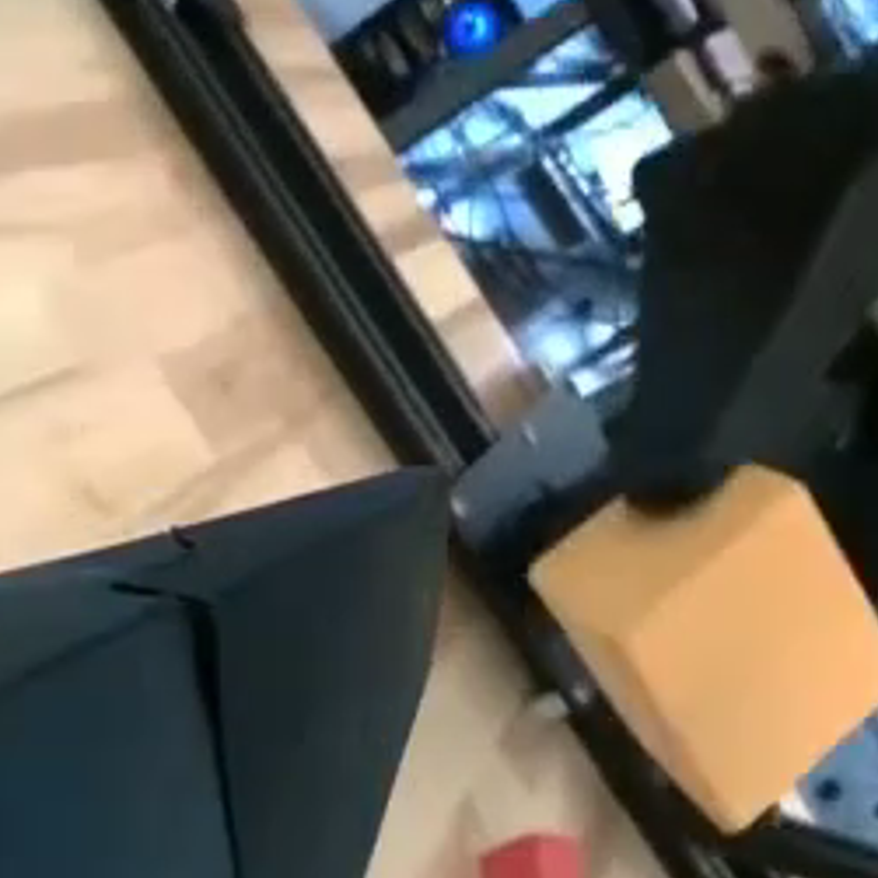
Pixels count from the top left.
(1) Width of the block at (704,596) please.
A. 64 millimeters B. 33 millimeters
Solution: B.
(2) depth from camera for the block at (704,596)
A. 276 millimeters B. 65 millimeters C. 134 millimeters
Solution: C.
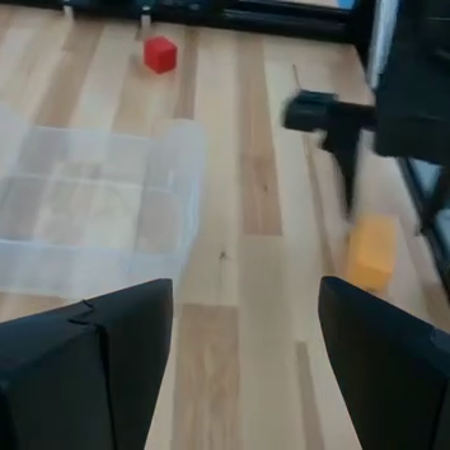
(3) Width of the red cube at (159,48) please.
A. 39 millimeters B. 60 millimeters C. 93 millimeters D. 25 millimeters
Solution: A.
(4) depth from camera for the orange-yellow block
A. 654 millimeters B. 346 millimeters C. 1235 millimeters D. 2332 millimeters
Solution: B.
